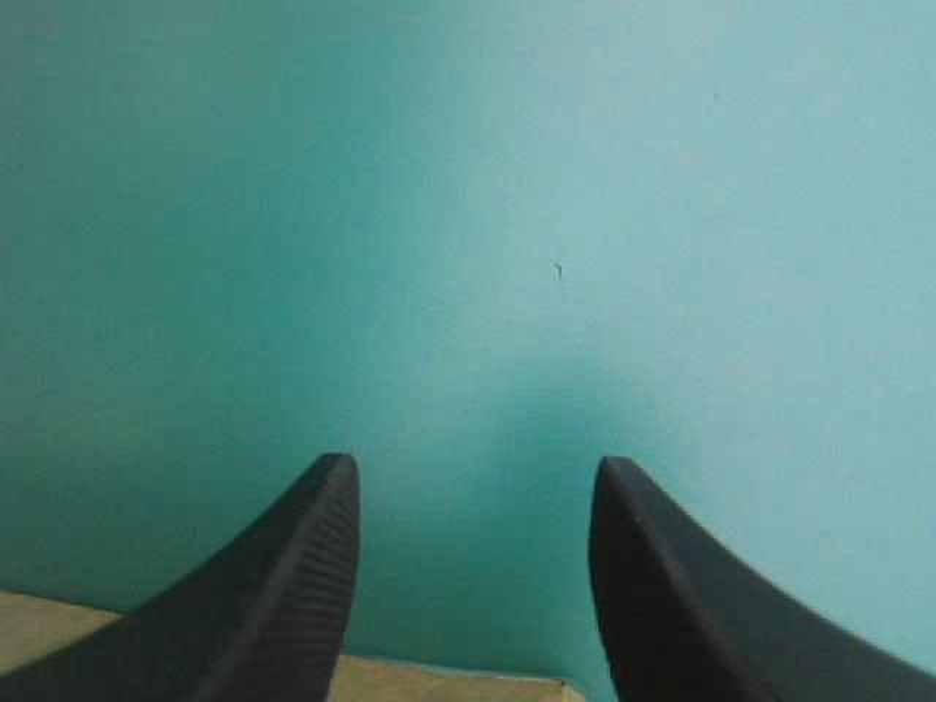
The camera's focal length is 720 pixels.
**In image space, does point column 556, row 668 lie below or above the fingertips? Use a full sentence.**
In the image, point column 556, row 668 is below the fingertips.

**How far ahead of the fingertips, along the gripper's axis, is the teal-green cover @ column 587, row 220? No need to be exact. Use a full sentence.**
Ignoring sideways offset, the teal-green cover @ column 587, row 220 is ahead of the fingertips along the tool axis by 17 cm.

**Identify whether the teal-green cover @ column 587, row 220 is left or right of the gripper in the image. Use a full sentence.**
Horizontally, the teal-green cover @ column 587, row 220 is offset from the gripper to the right.

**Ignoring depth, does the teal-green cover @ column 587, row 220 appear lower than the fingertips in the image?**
No.

